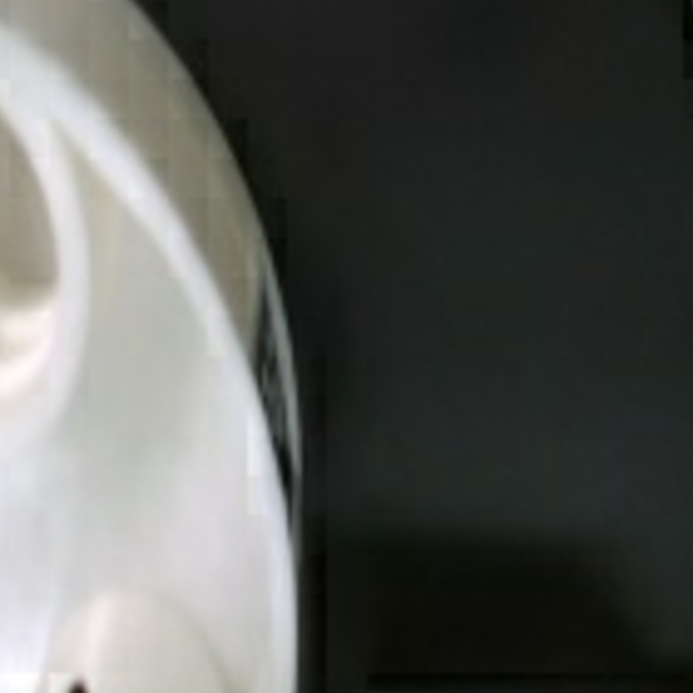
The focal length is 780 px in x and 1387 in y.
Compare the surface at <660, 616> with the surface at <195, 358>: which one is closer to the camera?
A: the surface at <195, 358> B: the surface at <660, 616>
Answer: A: the surface at <195, 358>
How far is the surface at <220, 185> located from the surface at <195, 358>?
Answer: 0.017 m
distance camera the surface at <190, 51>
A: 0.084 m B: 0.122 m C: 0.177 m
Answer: B: 0.122 m
